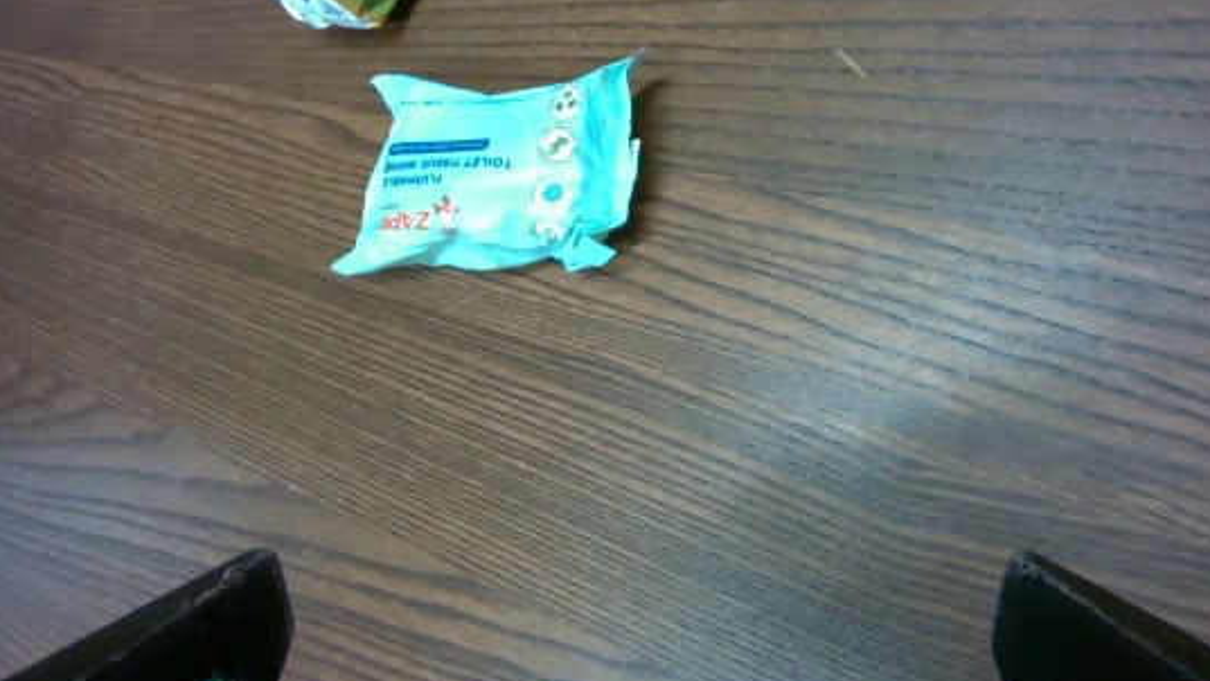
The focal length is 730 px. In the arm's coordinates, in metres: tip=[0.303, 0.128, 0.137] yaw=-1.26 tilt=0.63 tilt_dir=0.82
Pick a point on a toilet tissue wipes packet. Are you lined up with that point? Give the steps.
Toilet tissue wipes packet: at (501, 181)
Going straight down, the gripper lands at: (797, 483)
Offset right in the image ≈ -0.094 m
Offset up in the image ≈ 0.102 m
Image right, in the arm's axes = (cos(yaw), sin(yaw)) = (cos(-1.26), sin(-1.26)) = (0.306, -0.952)
Image up, in the arm's axes = (-sin(yaw), cos(yaw)) = (0.952, 0.306)
Move = offset right * image right + offset up * image up = -0.094 * (0.306, -0.952) + 0.102 * (0.952, 0.306) = (0.068, 0.121) m
Target = tip + move = (0.303, 0.128) + (0.068, 0.121) = (0.371, 0.249) m
Length of the move = sqrt(0.068^2 + 0.121^2) = 0.139 m
Lined up (within 0.02 m)? 0.139 >= 0.02, so no
